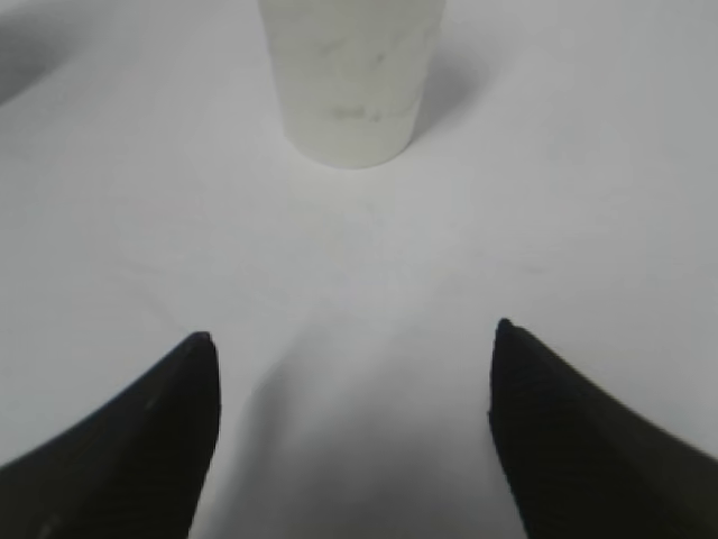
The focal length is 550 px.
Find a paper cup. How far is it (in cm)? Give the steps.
Location: (350, 79)
Endpoints: (275, 84), (424, 84)
Size in pixels = 424 - 275 = 149 px
Real size: about 5.2 cm
Distance = focal length * real size / size in pixels = 550 * 5.2 / 149 = 19.2 cm
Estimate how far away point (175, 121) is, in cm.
22.8
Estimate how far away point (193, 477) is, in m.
0.101
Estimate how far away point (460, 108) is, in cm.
23.8
